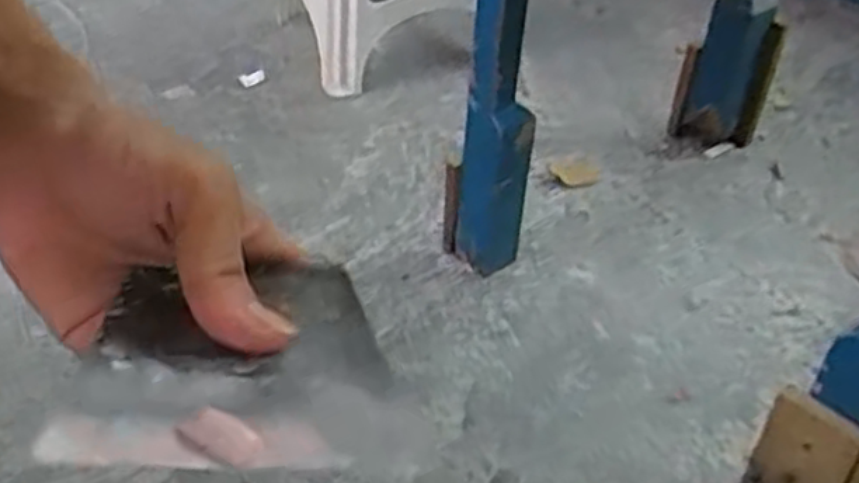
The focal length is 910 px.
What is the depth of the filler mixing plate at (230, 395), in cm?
28.0
